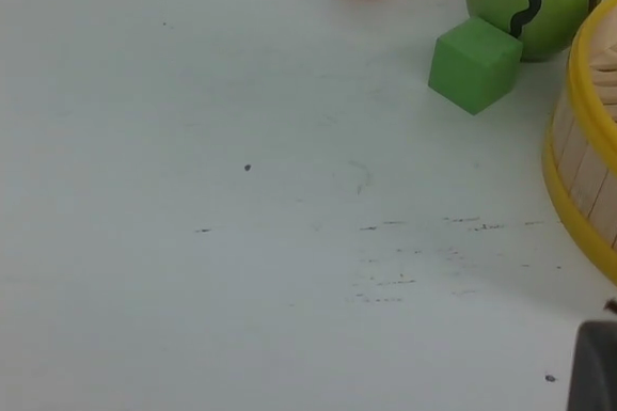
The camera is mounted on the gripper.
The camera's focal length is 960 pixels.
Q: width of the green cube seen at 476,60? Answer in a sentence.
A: From the image, the width of the green cube seen at 476,60 is estimated at 5.0 centimetres.
